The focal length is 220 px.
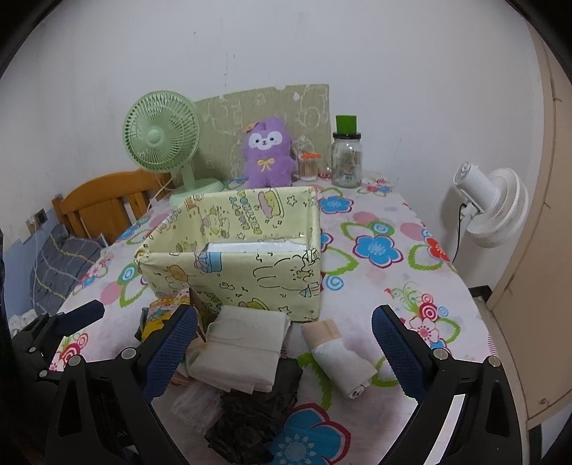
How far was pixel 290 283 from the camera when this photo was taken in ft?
0.627

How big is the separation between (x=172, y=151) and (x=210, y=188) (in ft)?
0.534

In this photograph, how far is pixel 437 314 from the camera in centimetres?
20.7

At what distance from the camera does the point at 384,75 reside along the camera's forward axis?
1.479 ft

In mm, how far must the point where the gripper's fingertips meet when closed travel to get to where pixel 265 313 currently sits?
75

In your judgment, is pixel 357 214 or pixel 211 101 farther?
pixel 211 101

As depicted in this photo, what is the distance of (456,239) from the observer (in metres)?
0.595

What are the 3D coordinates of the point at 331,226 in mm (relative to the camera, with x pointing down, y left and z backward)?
(-32, -85, -385)

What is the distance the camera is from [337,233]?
1.209ft

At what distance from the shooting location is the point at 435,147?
0.550 metres

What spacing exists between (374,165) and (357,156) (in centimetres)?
17.4

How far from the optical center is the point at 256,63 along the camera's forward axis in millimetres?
471

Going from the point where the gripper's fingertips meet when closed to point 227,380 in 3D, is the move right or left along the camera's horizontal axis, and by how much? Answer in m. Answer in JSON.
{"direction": "left", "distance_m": 0.043}

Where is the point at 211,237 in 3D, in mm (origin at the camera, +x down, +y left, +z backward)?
(-13, 119, -347)

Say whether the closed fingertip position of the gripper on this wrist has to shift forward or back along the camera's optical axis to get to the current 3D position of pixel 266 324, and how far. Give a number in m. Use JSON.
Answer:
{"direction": "forward", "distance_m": 0.054}

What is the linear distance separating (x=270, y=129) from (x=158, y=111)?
30.2cm

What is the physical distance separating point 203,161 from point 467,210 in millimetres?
869

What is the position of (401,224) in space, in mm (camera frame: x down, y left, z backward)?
(-39, -221, -373)

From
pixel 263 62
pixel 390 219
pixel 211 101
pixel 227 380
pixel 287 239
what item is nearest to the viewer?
pixel 227 380

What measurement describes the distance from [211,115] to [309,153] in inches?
13.11

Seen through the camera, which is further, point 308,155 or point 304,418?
point 308,155

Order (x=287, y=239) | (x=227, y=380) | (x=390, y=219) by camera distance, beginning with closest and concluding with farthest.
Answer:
(x=227, y=380)
(x=287, y=239)
(x=390, y=219)

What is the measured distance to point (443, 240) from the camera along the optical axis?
29.45 inches

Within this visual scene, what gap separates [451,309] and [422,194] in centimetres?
58.5

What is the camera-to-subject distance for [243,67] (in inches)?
18.81

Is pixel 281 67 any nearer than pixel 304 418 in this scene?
No

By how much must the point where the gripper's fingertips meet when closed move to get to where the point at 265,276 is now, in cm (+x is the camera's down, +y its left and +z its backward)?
(-0.9, 1.8, -5.8)
